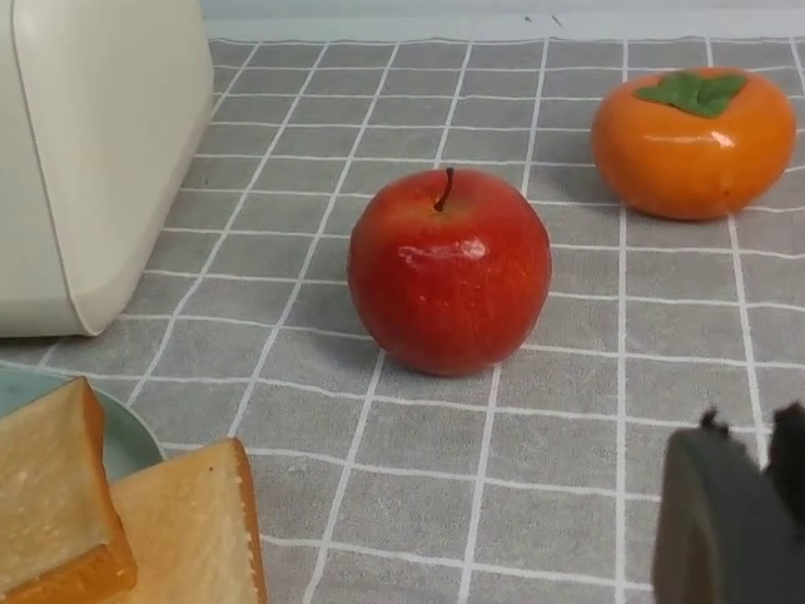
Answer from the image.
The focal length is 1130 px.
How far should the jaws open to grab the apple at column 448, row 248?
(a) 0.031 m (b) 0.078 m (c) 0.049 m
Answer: b
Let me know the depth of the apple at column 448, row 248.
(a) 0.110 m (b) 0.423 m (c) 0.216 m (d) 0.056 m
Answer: b
